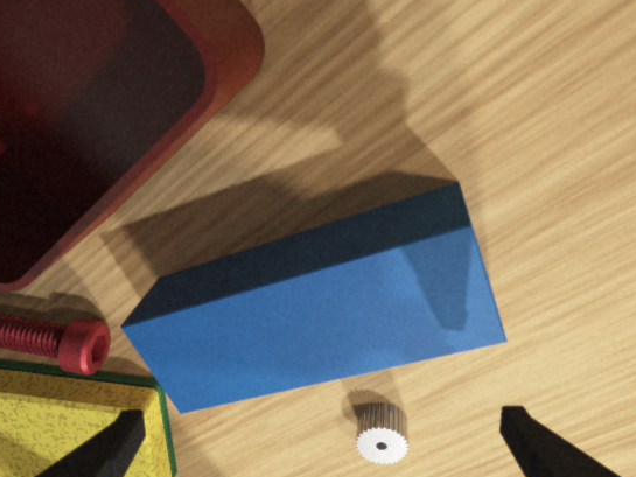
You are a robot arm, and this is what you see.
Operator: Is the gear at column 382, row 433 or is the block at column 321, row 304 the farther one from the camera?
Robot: gear
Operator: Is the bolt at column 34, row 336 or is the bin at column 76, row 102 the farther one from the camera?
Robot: bolt
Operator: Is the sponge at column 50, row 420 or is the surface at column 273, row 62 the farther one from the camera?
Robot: sponge at column 50, row 420
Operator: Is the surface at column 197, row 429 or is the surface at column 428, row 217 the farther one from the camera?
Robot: surface at column 197, row 429
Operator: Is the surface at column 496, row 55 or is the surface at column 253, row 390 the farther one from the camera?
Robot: surface at column 253, row 390
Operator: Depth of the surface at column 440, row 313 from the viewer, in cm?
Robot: 17.0
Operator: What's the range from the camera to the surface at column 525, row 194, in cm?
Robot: 18.6
